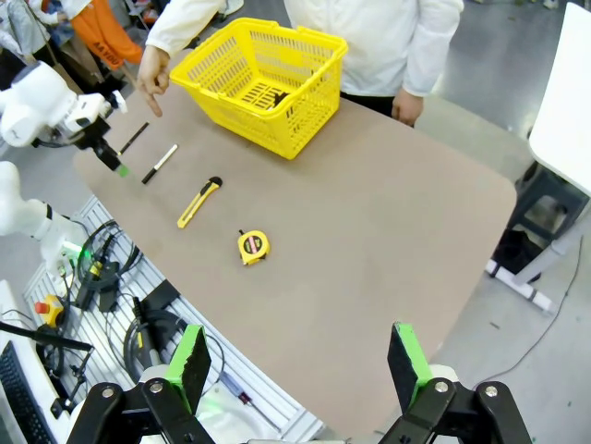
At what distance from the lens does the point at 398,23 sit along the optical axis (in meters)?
0.631

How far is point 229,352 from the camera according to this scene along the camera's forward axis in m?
0.727

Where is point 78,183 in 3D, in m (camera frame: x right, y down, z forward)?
(-1.728, -0.371, 2.276)

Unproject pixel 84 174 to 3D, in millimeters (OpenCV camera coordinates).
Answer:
(-666, -176, 905)

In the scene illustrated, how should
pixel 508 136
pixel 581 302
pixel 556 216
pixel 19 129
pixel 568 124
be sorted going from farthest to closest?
1. pixel 508 136
2. pixel 556 216
3. pixel 581 302
4. pixel 568 124
5. pixel 19 129

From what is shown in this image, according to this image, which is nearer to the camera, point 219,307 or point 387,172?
point 219,307

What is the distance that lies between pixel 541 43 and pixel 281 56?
2730 millimetres

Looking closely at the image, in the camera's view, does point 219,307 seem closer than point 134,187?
Yes

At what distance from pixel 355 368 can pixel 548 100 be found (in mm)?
856

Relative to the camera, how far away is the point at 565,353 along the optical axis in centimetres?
116.0

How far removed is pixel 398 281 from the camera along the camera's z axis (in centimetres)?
57.8

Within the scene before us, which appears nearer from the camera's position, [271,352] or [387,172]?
[271,352]

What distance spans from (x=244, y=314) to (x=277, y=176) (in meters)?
0.305

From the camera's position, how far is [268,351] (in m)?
0.574

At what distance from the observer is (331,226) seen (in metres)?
0.651

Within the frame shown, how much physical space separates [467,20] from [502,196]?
2602mm

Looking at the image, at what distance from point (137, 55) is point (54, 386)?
2.542 metres

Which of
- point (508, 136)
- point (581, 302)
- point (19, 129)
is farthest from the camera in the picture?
point (508, 136)

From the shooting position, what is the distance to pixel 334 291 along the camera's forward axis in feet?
1.954

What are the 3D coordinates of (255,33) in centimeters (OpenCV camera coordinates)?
(-10.3, -49.9, 75.1)

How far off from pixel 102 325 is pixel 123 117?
2.200ft

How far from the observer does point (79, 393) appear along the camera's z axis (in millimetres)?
753

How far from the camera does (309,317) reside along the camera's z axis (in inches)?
23.03
